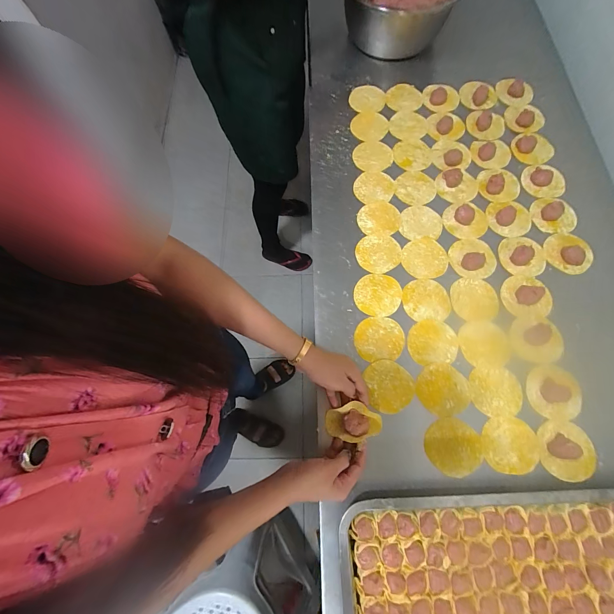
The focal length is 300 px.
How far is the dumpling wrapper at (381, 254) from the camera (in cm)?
56.4
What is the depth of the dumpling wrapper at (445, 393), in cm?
48.1
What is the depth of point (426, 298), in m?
0.53
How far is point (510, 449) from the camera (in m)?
0.45
